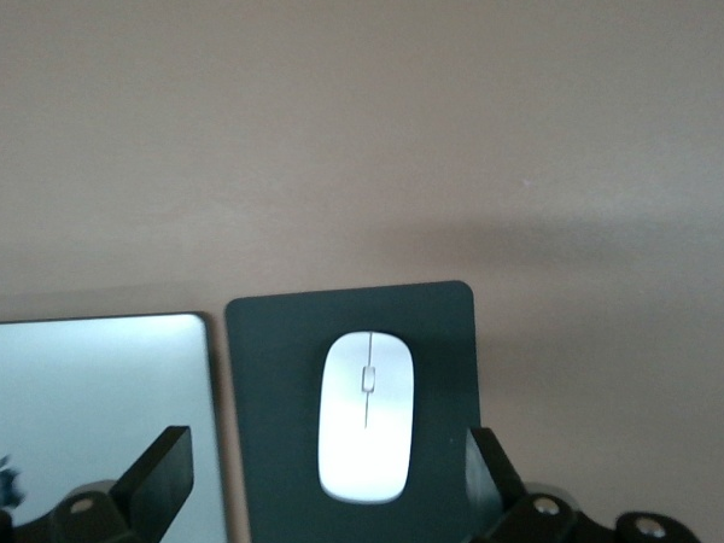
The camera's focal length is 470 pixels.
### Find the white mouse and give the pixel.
(367,402)

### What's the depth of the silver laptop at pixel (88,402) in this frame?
30.6 centimetres

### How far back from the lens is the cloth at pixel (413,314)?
I can't spot any cloth.

